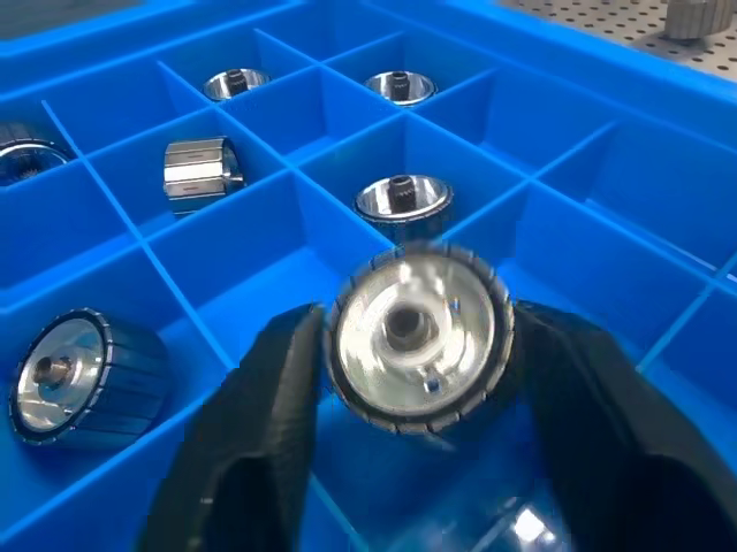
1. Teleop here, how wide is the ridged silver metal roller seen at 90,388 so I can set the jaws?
About 3.9 cm across.
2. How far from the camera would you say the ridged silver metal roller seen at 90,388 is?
About 11.4 cm.
